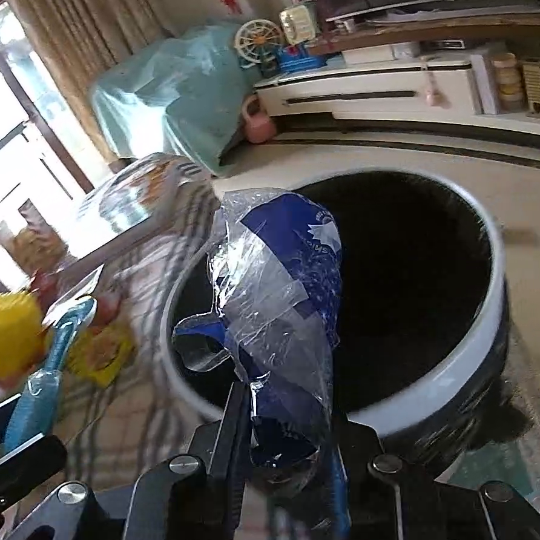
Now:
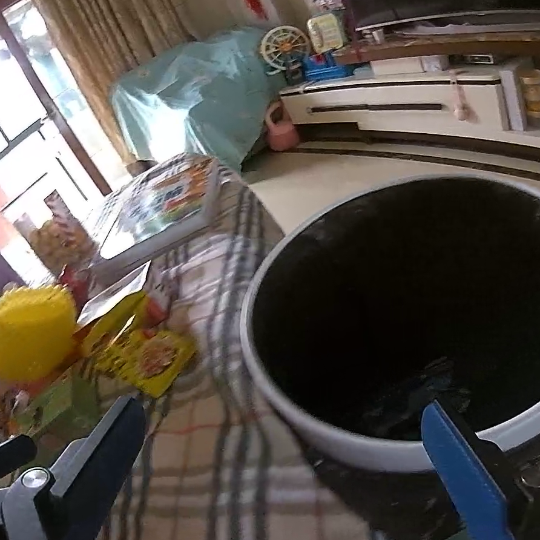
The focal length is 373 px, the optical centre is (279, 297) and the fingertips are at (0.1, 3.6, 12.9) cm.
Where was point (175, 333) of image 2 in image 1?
[119, 329]
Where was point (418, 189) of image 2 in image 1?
[338, 184]
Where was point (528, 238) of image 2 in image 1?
[440, 226]
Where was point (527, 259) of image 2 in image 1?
[444, 246]
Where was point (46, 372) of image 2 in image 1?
[16, 369]
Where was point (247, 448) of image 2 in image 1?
[166, 428]
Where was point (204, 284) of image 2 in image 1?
[148, 283]
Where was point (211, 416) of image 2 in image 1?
[143, 401]
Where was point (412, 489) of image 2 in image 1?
[299, 467]
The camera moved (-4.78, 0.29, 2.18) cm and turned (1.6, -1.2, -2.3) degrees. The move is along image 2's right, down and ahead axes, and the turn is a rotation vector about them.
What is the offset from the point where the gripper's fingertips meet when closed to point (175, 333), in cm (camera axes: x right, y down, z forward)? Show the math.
Match in image 1: (119, 329)
Lens distortion: too large to triangulate
Depth by eye: about 24.4 cm
Right of the camera: about -7.0 cm
Down from the camera: about 2.4 cm
Offset = (right, down, depth) - fingertips = (-7.0, 2.4, 24.4) - (0.1, 3.6, 12.9) = (-7.1, -1.2, 11.5) cm
If I closed now, would that point be between the fingertips? no
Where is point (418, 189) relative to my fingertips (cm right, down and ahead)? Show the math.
Match in image 1: (338, 184)
Lens distortion: too large to triangulate
Depth by eye: about 24.2 cm
Right of the camera: about 9.8 cm
Down from the camera: about -7.6 cm
Offset = (right, down, depth) - fingertips = (9.8, -7.6, 24.2) - (0.1, 3.6, 12.9) = (9.7, -11.2, 11.3) cm
If I closed now, would that point be between the fingertips? no
